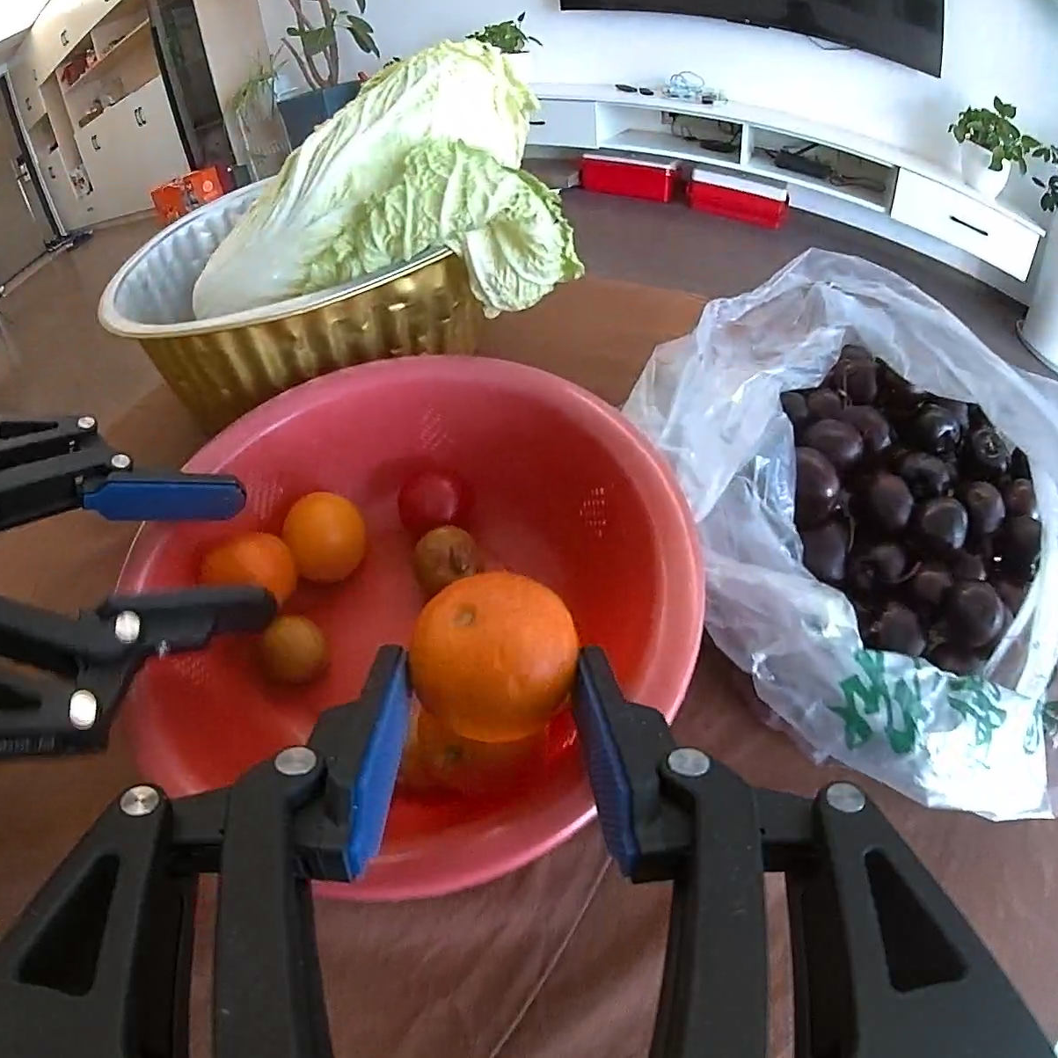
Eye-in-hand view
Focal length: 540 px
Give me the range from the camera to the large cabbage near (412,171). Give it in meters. approx. 0.175 m
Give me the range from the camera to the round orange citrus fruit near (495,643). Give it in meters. approx. 0.105 m
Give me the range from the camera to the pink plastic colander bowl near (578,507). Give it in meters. approx. 0.197 m
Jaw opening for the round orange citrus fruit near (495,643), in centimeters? approx. 3.4 cm
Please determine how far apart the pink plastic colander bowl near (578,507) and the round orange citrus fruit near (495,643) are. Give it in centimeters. approx. 10.2 cm
